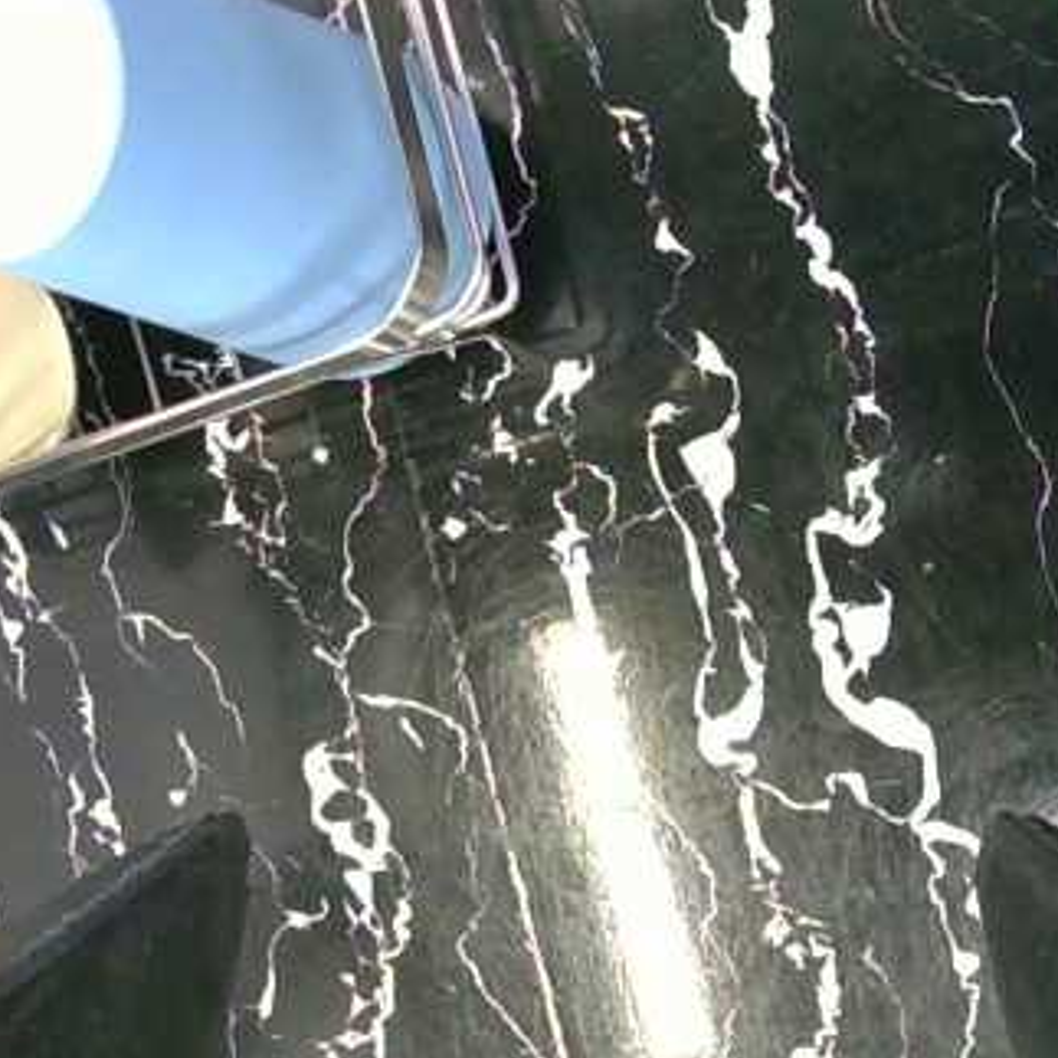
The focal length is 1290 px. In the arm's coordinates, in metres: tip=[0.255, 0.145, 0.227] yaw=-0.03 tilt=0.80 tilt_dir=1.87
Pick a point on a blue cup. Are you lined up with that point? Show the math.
Blue cup: pixel (122, 113)
Going straight down, the gripper lands at: (871, 659)
Error right in the picture ≈ -0.109 m
Error up in the picture ≈ 0.110 m
Picture right, in the arm's axes = (cos(yaw), sin(yaw)) = (cos(-0.03), sin(-0.03)) = (1.000, -0.030)
Picture up, in the arm's axes = (-sin(yaw), cos(yaw)) = (0.030, 1.000)
Move = error right * picture right + error up * picture up = -0.109 * (1.000, -0.030) + 0.110 * (0.030, 1.000) = (-0.106, 0.113) m
Target = tip + move = (0.255, 0.145) + (-0.106, 0.113) = (0.149, 0.258) m
Distance to move = sqrt((-0.106)^2 + 0.113^2) = 0.155 m
Lined up (within 0.02 m)? 0.155 >= 0.02, so no
